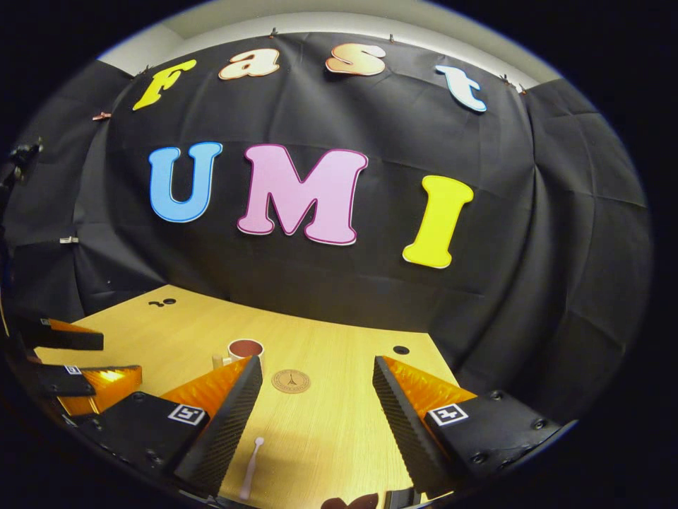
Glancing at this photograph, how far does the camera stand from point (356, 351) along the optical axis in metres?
0.522

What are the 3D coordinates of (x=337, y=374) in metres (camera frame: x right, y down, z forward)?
(0.004, 0.286, 0.418)

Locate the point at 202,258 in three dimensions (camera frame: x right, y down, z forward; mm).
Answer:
(-423, 12, 613)

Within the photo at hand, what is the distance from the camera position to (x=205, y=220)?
1.880 ft

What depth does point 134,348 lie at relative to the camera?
0.315 meters

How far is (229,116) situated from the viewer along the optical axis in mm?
472

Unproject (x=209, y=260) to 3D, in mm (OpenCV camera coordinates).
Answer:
(-397, 19, 616)

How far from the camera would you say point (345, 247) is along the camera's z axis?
60.3cm

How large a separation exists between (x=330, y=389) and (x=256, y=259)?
0.437 meters

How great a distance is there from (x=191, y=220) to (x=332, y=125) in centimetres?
51.2

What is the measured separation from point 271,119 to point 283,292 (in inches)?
22.06

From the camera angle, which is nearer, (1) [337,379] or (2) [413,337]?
(1) [337,379]

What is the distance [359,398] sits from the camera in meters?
0.342

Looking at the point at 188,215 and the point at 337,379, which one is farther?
the point at 188,215

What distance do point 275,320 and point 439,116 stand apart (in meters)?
0.831

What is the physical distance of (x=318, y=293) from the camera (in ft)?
2.104

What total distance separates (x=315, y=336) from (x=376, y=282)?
23.9cm

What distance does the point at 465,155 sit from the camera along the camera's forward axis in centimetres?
50.8

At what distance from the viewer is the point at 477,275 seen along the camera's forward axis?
1.979 ft

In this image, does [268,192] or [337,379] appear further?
[268,192]

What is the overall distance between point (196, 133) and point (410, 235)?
2.301 feet
